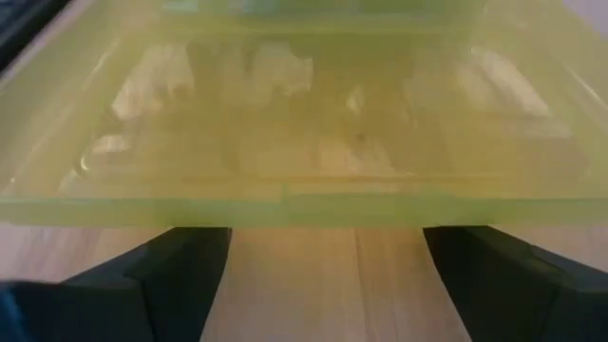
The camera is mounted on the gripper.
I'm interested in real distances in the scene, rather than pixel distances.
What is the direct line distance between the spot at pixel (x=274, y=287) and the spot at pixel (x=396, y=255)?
47 mm
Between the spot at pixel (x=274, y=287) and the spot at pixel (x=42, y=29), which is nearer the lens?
the spot at pixel (x=274, y=287)
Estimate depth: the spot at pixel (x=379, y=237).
120 mm
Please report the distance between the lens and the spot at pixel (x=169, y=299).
66 mm
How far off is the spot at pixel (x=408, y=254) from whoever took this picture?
115 mm
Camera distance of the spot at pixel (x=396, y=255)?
115 mm
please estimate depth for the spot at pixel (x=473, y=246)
83 mm
